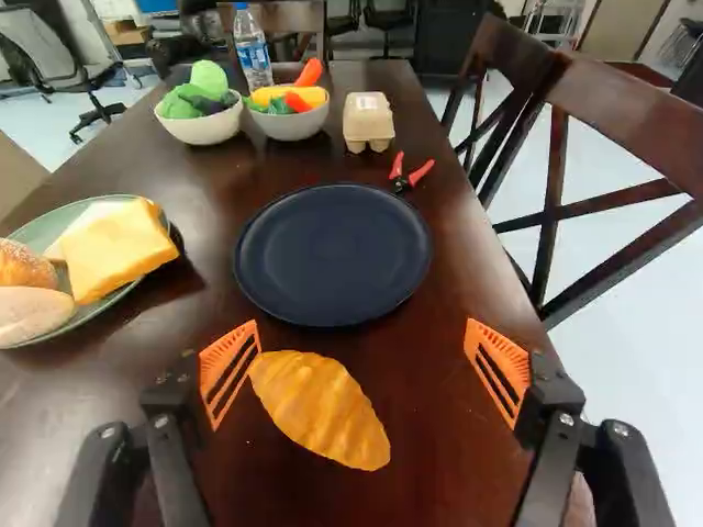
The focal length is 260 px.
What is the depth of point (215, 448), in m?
0.22
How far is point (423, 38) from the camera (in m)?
2.60
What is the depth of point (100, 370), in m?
0.26
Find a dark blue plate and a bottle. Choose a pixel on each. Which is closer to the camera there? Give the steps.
Dark blue plate: at (331, 257), depth ≈ 35.6 cm
Bottle: at (249, 38), depth ≈ 48.2 cm
Depths: 35.6 < 48.2
Closer to the camera: dark blue plate
